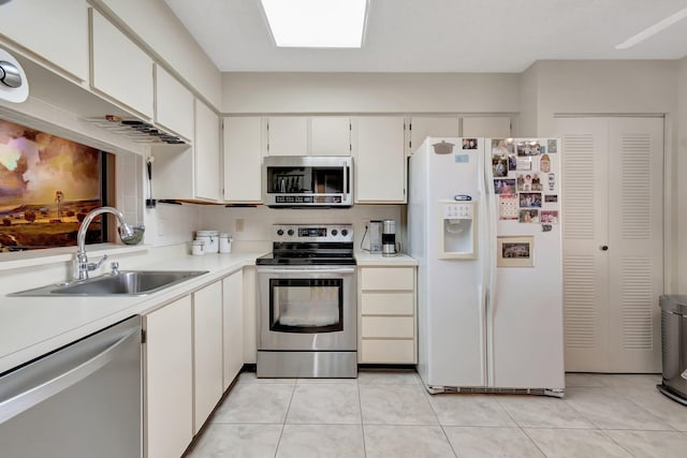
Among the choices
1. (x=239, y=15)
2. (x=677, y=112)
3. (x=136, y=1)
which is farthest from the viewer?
(x=677, y=112)

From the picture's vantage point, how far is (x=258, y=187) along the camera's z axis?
2834 millimetres

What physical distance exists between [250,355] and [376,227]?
58.1 inches

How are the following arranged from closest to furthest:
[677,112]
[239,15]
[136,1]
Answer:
1. [136,1]
2. [239,15]
3. [677,112]

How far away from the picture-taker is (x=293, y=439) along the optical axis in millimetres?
1782

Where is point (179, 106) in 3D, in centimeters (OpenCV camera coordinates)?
(-104, -78, 210)

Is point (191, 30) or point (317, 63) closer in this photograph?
point (191, 30)

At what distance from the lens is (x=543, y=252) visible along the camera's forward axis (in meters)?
2.16

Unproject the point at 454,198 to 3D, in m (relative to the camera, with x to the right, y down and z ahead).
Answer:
(0.73, -0.20, 2.17)

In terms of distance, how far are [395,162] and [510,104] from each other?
109 centimetres

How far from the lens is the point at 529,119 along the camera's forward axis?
2.65 meters

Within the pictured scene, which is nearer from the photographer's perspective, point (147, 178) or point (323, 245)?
point (147, 178)

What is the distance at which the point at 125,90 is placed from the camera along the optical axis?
1.54 metres

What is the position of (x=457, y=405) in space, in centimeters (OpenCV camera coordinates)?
(73, 112, 210)

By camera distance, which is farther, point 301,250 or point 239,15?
point 301,250

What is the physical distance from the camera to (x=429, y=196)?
2.19 metres

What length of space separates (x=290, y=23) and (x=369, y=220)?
169 centimetres

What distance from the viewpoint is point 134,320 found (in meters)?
1.17

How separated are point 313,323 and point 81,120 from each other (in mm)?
1881

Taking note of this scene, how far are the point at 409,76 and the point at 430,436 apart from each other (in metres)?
2.61

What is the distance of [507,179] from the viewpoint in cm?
217

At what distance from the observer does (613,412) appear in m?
2.03

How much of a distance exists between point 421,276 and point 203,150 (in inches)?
73.5
